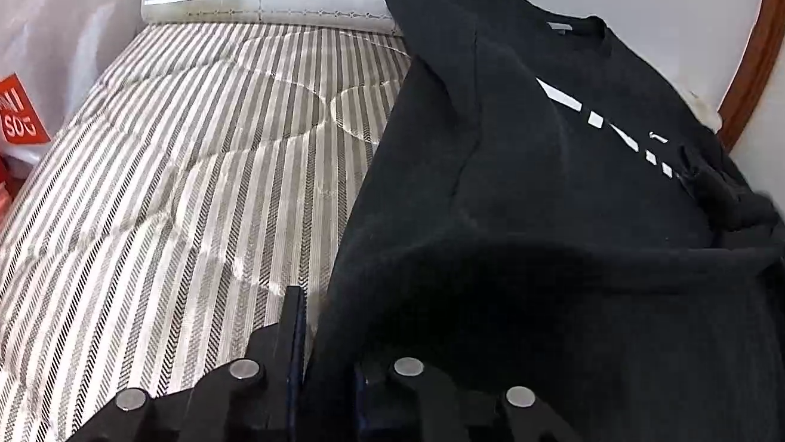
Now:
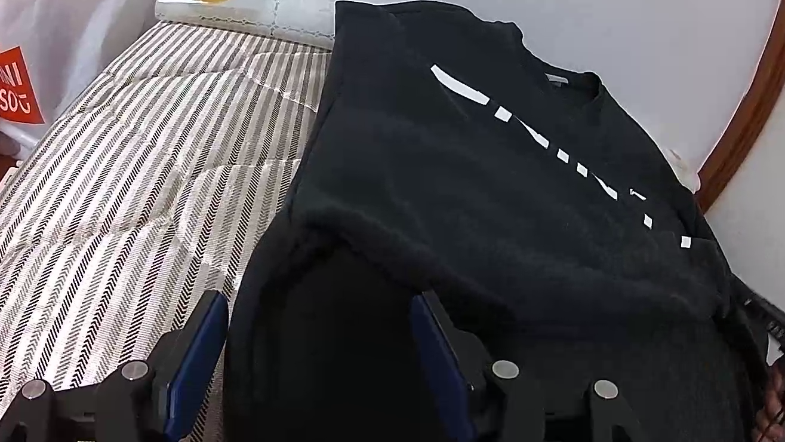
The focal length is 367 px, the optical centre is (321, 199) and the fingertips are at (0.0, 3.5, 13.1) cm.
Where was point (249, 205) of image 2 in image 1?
[244, 189]
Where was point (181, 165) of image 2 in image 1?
[176, 160]
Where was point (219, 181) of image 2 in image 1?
[213, 170]
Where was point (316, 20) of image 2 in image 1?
out of view
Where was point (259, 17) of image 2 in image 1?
[245, 4]
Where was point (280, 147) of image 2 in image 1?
[273, 129]
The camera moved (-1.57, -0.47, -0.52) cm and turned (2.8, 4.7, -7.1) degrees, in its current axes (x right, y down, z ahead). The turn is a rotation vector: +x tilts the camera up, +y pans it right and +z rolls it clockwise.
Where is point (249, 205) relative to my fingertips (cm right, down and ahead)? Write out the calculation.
In image 1: (244, 189)
Lens distortion: small
With the camera's turn undone = (244, 189) rotated by (-2.8, -4.7, 7.1) degrees = (213, 195)
Shift in x = 213 - 249 = -36 px
Pixels from centre = 213 - 321 = -108 px
Depth = (focal length · move right - pixels from centre · move ahead) / shift = (367 · (-1.57) - (-108) · (-0.52)) / (-36) = (-576.19 - 56.16) / (-36) = -632.35 / (-36) = 17.6 cm
Right of the camera = (x - centre x) · depth / focal length = (249 - 321) · 17.6 / 367 = -3.5 cm
Down from the camera = (y - centre y) · depth / focal length = (205 - 199) · 17.6 / 367 = 0.3 cm
From the fingertips = (right, down, depth) - fingertips = (-3.5, 0.3, 17.6) - (0.0, 3.5, 13.1) = (-3.5, -3.2, 4.5) cm
Would the fingertips close on that exact spot? no
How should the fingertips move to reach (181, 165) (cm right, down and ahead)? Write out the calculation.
In image 1: (176, 160)
Lens distortion: small
With the camera's turn undone = (176, 160) rotated by (-2.8, -4.7, 7.1) degrees = (146, 157)
Shift in x = 146 - 181 = -35 px
Pixels from centre = 146 - 321 = -175 px
Depth = (focal length · move right - pixels from centre · move ahead) / shift = (367 · (-1.57) - (-175) · (-0.52)) / (-35) = (-576.19 - 91) / (-35) = -667.19 / (-35) = 19.1 cm
Right of the camera ≈ -7.7 cm
Down from the camera ≈ -1.9 cm
From the fingertips = (right, down, depth) - fingertips = (-7.7, -1.9, 19.1) - (0.0, 3.5, 13.1) = (-7.7, -5.4, 6.0) cm
Would the fingertips close on that exact spot? no
